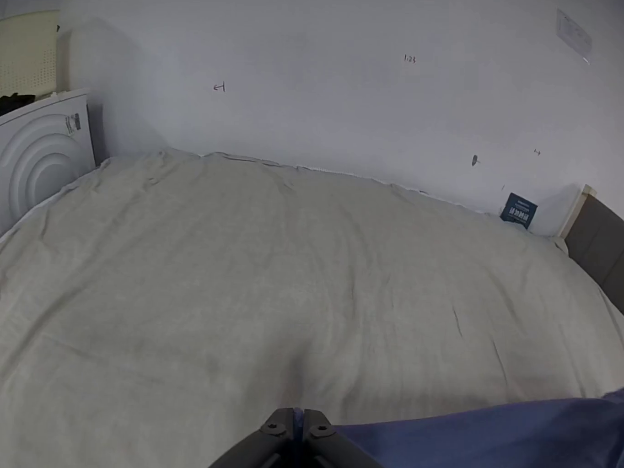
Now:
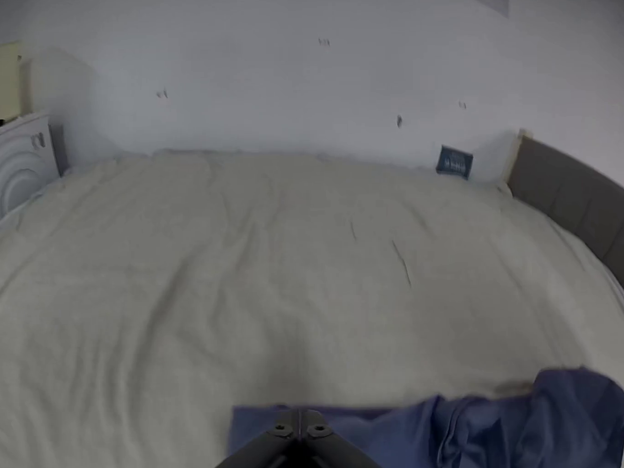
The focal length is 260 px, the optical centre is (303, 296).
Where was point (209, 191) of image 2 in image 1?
[289, 236]
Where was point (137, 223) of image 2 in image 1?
[204, 276]
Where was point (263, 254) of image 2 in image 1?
[378, 364]
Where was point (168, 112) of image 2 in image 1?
[225, 109]
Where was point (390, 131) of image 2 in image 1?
[460, 170]
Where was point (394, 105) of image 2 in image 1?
[471, 143]
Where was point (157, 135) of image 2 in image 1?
[209, 133]
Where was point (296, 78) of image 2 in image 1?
[374, 96]
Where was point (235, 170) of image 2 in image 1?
[310, 203]
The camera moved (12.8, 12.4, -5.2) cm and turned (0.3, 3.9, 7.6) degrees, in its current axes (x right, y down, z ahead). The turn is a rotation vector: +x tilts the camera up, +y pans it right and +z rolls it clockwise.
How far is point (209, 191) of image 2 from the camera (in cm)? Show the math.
Same point in image 1: (289, 236)
Lens distortion: too large to triangulate
Depth by eye ≈ 49.6 cm
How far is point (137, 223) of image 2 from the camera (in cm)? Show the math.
Same point in image 1: (204, 276)
Lens distortion: too large to triangulate
Depth by eye ≈ 39.0 cm
